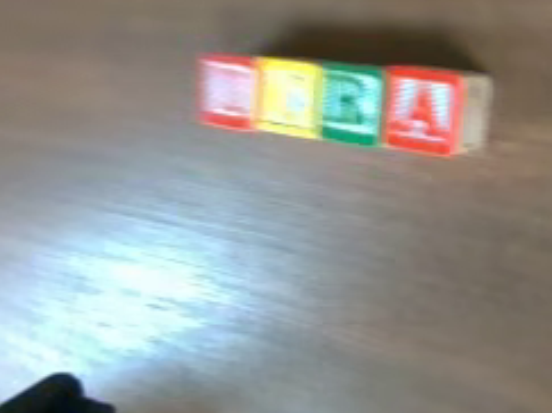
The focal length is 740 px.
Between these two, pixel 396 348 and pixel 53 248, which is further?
pixel 53 248

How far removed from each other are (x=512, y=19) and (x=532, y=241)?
3.43 inches

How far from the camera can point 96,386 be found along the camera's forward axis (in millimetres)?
450

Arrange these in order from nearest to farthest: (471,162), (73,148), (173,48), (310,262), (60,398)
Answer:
(60,398) < (471,162) < (310,262) < (173,48) < (73,148)

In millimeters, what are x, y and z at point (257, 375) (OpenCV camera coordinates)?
(-7, 83, 375)

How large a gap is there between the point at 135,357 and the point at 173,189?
10.1 centimetres

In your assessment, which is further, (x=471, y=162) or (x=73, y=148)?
(x=73, y=148)

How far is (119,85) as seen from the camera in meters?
0.402

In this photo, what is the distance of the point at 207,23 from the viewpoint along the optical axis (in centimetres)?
35.9

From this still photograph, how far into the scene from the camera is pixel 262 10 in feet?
1.112

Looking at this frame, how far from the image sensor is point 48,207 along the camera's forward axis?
1.480 ft

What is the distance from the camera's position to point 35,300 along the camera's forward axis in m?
0.471

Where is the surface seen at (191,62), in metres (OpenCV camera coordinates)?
(-0.040, -0.071, 0.369)

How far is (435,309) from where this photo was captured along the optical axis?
31.0 centimetres

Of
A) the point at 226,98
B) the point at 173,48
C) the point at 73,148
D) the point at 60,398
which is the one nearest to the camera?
the point at 60,398

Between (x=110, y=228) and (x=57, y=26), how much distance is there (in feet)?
0.379

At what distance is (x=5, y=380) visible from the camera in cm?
50.2

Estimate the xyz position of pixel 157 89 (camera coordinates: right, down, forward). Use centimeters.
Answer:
(-5.9, -6.0, 38.6)

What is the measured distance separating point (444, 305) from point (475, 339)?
0.062ft

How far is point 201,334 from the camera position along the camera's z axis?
1.295 feet

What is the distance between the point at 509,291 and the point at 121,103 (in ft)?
0.743

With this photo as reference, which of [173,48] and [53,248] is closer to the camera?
[173,48]
